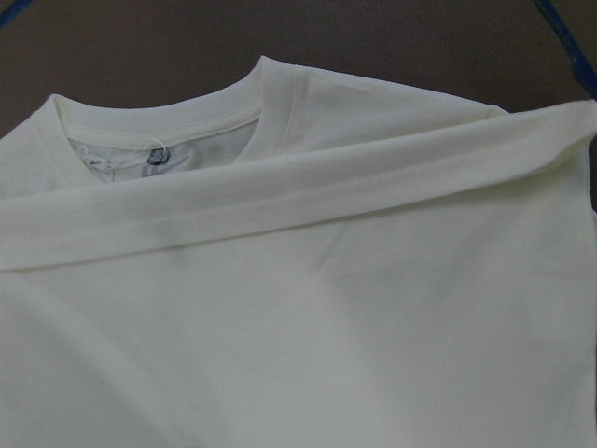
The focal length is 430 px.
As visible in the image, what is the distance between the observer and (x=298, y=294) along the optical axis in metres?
0.274

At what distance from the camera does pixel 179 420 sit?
0.966ft

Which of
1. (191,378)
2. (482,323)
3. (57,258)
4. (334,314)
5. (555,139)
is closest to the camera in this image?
(555,139)

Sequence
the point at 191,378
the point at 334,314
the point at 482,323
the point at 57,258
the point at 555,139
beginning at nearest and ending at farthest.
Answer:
the point at 555,139 < the point at 482,323 < the point at 334,314 < the point at 191,378 < the point at 57,258

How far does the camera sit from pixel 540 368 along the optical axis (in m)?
0.239

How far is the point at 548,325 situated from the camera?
0.238m

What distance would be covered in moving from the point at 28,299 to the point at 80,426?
10.2cm

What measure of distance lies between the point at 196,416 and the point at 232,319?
72 millimetres

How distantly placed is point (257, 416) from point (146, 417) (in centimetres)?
8.2

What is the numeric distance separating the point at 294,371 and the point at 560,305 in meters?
0.159

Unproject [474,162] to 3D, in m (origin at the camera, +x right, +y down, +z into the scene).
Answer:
(0.097, -0.033, 0.240)

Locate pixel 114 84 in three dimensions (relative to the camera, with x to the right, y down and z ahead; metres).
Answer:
(-0.132, -0.098, 0.307)

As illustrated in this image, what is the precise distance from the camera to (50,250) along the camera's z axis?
321 mm

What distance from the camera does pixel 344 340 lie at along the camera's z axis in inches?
10.58

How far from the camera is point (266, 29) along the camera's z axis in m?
0.279

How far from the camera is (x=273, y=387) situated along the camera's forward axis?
27.7 cm

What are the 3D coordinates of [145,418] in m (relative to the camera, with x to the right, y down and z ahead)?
(-0.107, 0.136, 0.299)

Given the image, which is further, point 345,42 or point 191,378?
point 191,378

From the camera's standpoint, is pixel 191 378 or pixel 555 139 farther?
pixel 191 378

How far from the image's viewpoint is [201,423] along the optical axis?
291mm

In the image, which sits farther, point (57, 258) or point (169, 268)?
point (57, 258)

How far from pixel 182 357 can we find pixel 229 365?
0.111 ft

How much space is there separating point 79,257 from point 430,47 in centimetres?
27.6
